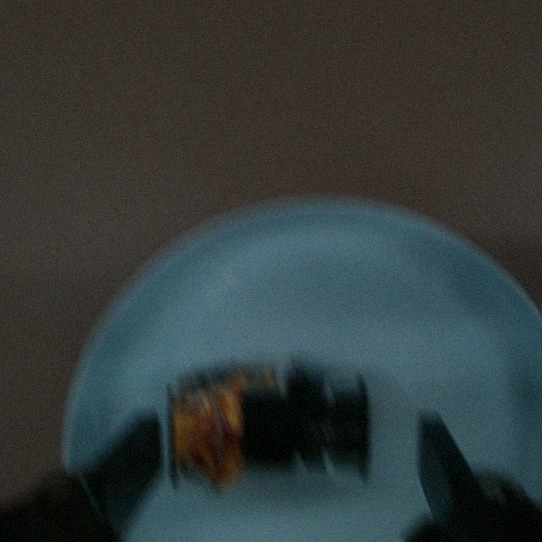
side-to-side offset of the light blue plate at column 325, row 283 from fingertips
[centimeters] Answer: right 1.3 centimetres
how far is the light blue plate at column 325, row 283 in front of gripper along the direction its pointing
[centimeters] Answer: 0.8 centimetres
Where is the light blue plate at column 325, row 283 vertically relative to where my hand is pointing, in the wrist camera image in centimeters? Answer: up 5.9 centimetres
